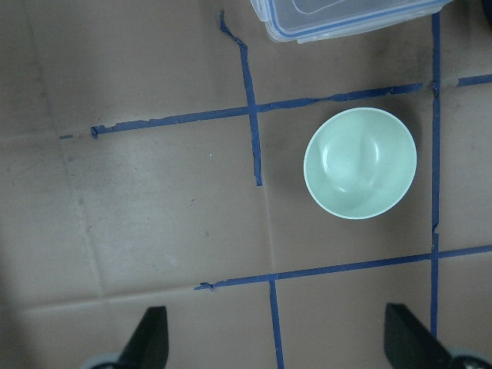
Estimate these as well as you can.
Operator: How far should I advance the hand so its fingertips are level with the bowl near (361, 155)? Answer in inches. Number only.
Robot: 12.4
Operator: As the gripper's camera sees it, which way, up or down, to aim at the bowl?
Robot: up
Operator: Work out how far left or right the bowl is from the claw. Answer in inches. Number only. Count right as positive.
Robot: 5.4
